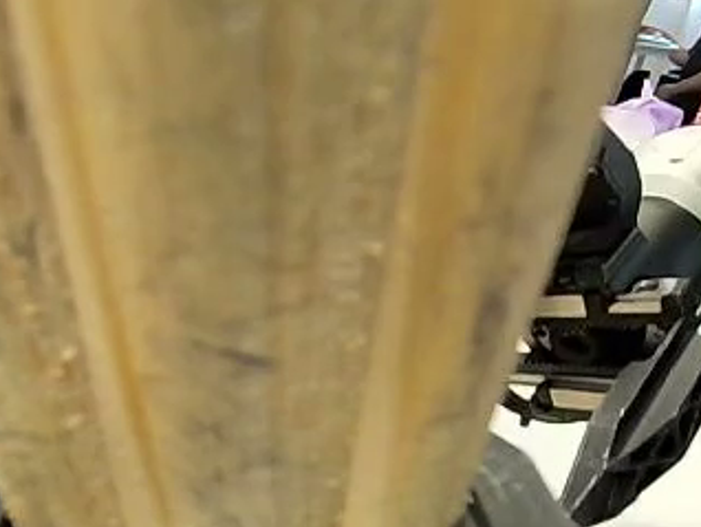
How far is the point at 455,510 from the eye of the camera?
6.3cm

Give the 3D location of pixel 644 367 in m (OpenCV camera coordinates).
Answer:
(0.087, 0.032, 0.213)

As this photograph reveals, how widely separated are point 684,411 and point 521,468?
16.0cm

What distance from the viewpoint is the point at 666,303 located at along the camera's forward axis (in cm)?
22.2

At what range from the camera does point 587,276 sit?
0.23 metres

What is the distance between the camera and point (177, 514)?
0.183 ft

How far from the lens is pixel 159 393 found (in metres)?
0.05

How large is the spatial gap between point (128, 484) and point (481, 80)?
0.04 meters

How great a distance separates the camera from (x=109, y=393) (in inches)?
2.03

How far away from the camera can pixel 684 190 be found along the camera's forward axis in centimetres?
26.6

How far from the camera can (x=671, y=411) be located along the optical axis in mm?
202

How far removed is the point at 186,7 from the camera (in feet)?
0.13

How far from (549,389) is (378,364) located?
0.21 meters

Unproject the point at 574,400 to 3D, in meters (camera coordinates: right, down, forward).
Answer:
(0.079, 0.049, 0.246)

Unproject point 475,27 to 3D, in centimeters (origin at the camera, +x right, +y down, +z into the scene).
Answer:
(0.7, -1.3, 4.3)
